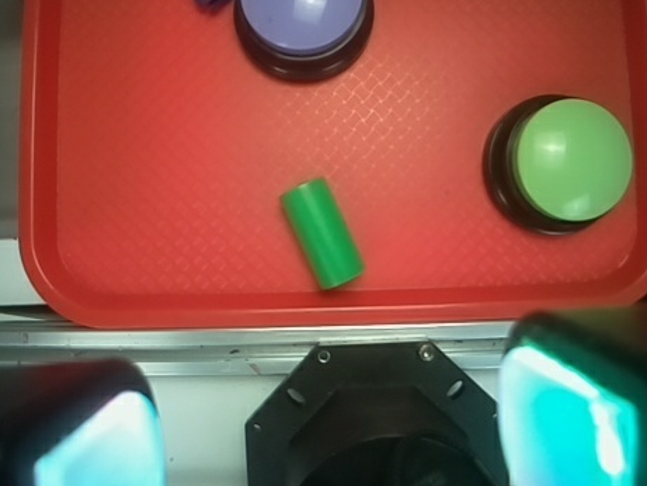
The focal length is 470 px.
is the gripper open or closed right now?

the gripper is open.

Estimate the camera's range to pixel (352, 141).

11.5 inches

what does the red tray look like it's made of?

textured plastic

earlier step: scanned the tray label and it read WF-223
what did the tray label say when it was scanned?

the tray label read WF-223.

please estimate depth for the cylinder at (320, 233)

10.6 inches

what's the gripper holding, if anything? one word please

nothing

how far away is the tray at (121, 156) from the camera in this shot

11.5 inches

